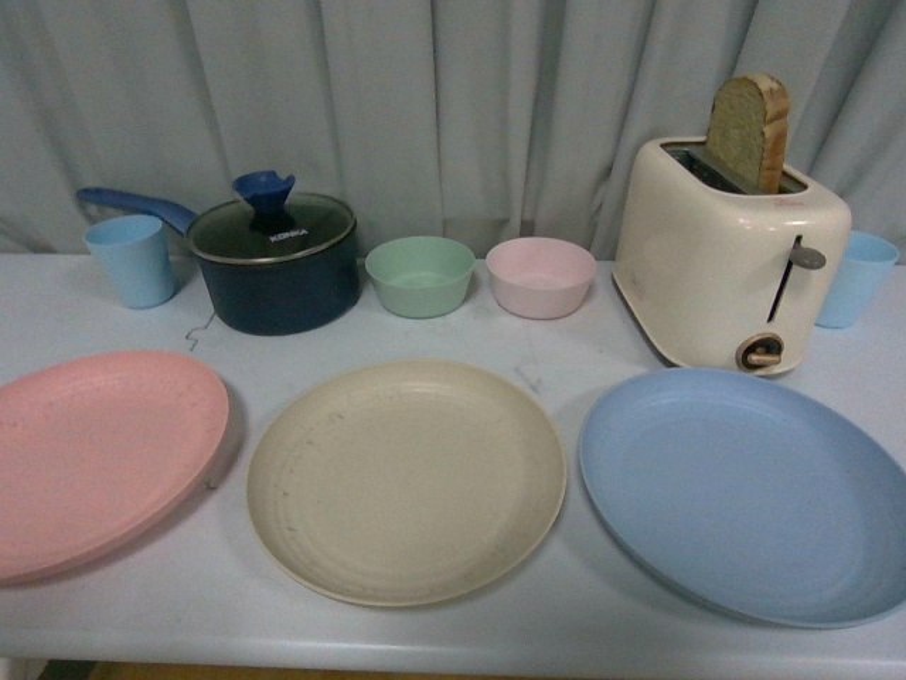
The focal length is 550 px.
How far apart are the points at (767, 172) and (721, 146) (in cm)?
7.3
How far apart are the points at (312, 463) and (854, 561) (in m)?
0.376
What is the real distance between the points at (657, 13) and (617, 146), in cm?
12.6
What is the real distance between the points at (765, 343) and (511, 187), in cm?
30.2
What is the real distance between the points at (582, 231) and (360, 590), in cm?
48.0
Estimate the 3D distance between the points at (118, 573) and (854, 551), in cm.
46.9
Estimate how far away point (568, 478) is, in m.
0.383
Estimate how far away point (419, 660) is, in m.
0.312
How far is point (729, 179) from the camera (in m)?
0.503
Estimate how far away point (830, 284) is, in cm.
45.5
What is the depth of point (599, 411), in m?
0.440
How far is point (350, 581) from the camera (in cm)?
33.9
